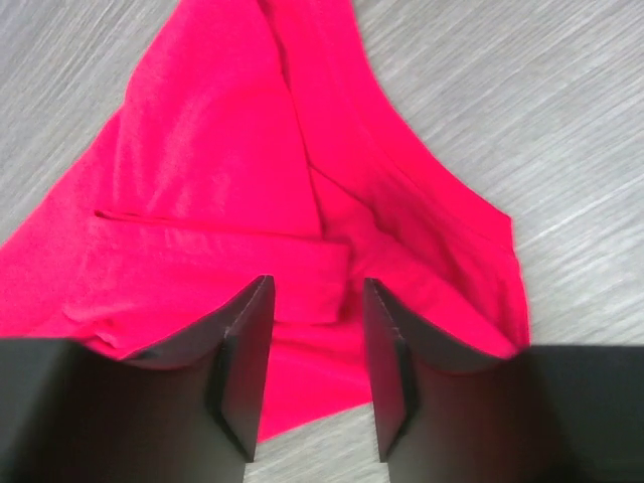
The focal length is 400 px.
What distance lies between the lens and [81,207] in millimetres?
258

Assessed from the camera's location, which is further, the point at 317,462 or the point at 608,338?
the point at 317,462

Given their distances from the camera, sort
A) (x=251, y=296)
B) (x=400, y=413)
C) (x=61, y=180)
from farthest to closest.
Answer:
(x=61, y=180), (x=251, y=296), (x=400, y=413)

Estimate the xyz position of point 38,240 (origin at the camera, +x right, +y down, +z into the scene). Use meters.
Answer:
(-0.202, 0.000, 0.276)

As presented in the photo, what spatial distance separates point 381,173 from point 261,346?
0.380 feet

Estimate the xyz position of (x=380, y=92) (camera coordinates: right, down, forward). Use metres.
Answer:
(0.028, -0.074, 0.194)

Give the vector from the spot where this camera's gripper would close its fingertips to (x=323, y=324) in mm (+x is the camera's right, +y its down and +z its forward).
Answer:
(3, 27, 62)

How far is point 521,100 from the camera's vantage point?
0.582 ft

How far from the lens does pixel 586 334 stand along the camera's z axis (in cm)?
17.8

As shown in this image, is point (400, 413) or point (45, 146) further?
point (45, 146)

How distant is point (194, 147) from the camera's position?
0.226 metres

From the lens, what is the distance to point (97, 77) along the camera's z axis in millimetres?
251

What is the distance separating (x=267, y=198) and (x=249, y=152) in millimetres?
28

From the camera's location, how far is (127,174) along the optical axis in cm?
23.2

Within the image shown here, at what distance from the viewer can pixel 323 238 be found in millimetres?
208

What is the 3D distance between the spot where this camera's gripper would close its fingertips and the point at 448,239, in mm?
78

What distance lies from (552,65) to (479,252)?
0.088 meters

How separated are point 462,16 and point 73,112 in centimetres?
24.5

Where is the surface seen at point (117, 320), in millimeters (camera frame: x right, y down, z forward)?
(-133, 51, 252)

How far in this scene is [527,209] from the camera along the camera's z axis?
0.593ft

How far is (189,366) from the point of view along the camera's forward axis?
0.061m

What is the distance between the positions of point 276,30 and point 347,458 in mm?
237

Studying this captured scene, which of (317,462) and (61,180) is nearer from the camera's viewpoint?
(317,462)

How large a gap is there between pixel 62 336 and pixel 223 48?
0.217 m

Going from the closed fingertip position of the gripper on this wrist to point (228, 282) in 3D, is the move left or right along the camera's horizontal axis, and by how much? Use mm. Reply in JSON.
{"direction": "left", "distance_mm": 51}

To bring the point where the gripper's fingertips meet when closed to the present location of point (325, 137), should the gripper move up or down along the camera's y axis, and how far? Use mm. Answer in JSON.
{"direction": "up", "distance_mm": 72}

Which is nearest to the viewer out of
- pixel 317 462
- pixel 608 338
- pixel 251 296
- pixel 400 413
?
pixel 400 413
